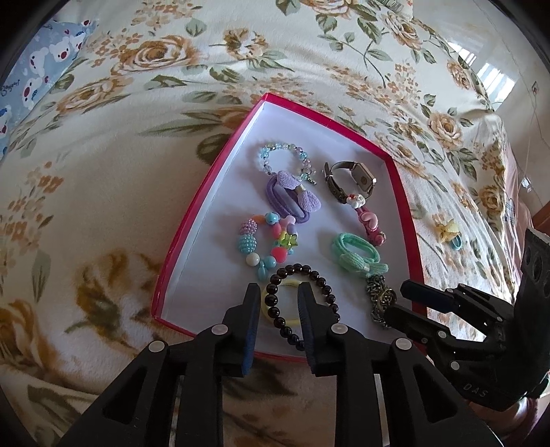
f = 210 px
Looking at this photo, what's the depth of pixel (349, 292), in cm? 16.9
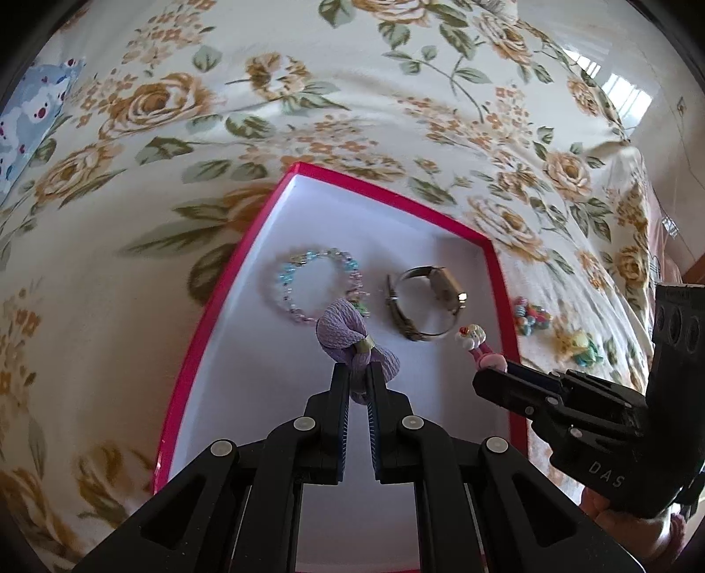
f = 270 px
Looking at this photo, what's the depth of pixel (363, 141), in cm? 32.4
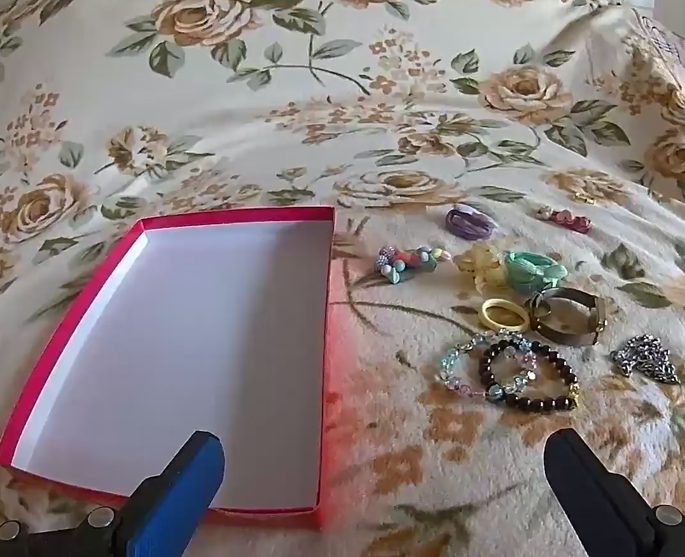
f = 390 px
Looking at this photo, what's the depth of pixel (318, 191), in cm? 45.1
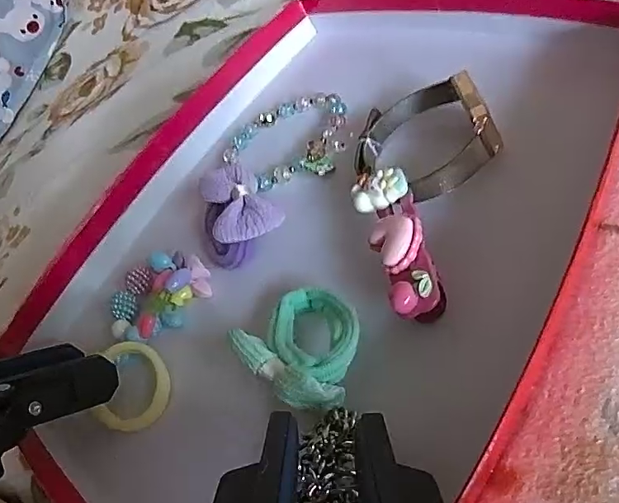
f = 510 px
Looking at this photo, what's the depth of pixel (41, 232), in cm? 35.5
